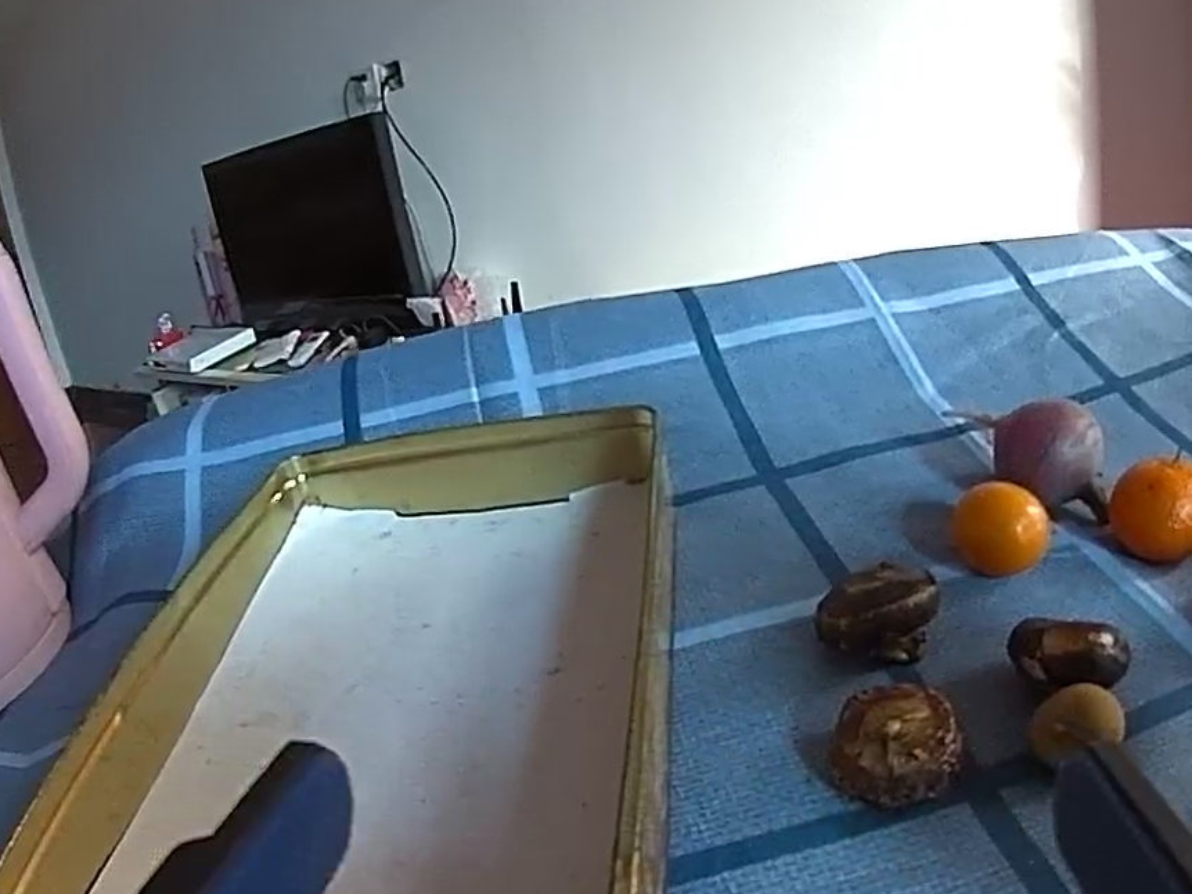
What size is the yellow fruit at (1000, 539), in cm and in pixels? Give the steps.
Real size ≈ 3.6 cm
Opposite edges: (1000, 482), (1000, 575)
Size in pixels = 575 - 482 = 93 px
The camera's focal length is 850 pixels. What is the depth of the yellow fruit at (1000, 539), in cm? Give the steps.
Depth = focal length × real size / size in pixels = 850 × 3.6 / 93 = 32.9 cm
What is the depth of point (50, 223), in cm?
287.0
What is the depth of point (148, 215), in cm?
242.0
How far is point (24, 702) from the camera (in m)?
0.317
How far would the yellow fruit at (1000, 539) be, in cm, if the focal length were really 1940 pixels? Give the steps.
Depth = focal length × real size / size in pixels = 1940 × 3.6 / 93 = 75.1 cm
